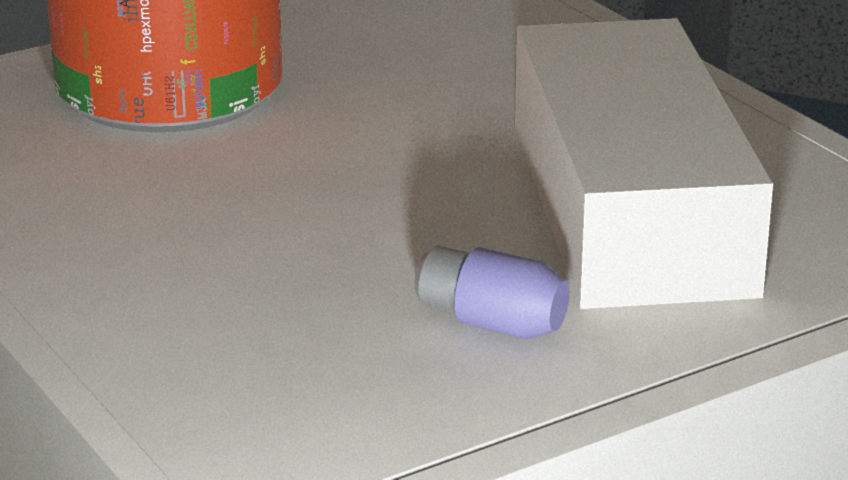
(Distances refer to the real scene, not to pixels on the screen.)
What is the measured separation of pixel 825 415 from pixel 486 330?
9.2cm

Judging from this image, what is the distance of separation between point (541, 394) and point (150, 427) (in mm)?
98

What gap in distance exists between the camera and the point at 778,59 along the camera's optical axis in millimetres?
4336

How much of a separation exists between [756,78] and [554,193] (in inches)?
151.16

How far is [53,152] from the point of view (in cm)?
65.6

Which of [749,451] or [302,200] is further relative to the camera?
[302,200]

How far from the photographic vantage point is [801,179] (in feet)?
2.102

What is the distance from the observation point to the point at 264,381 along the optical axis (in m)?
0.540

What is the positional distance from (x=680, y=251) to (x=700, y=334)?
0.023 m

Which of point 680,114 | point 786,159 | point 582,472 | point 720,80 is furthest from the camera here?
point 720,80

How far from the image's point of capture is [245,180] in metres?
0.640

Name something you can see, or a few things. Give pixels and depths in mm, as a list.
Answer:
- block (640, 165): 571 mm

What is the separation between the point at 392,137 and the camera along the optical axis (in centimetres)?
66.6

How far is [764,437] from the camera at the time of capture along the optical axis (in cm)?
54.9

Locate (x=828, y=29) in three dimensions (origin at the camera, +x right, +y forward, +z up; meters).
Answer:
(0.810, 4.260, 0.422)

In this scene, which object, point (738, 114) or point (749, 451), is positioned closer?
point (749, 451)

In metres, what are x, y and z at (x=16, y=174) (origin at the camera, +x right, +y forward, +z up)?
(-0.123, 0.643, 0.020)

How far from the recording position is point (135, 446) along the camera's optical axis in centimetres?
51.4
